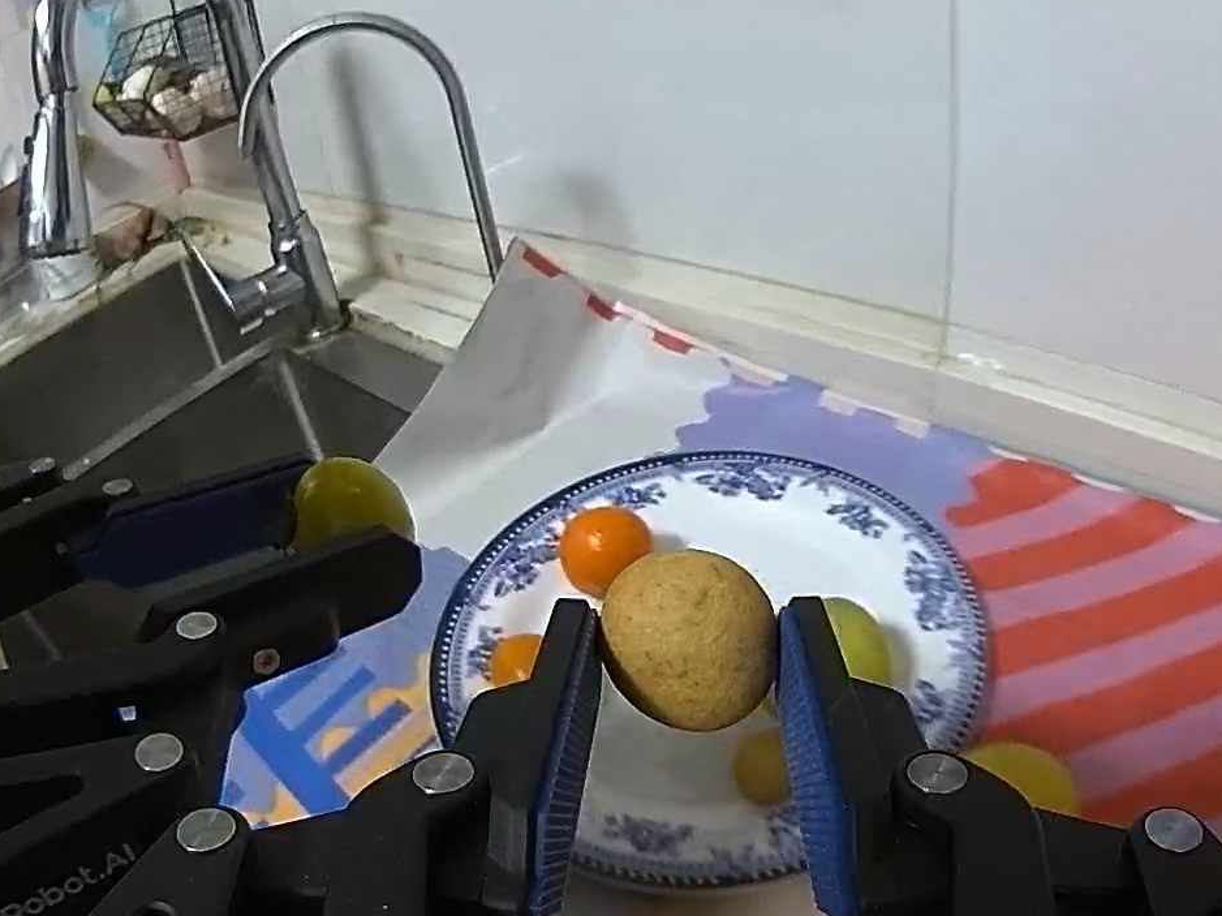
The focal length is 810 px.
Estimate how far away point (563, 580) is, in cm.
34.4
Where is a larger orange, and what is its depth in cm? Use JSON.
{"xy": [598, 541], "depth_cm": 31.8}
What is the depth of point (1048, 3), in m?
0.269
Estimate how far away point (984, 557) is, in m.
0.335
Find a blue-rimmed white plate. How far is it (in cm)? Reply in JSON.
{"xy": [663, 817], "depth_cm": 24.4}
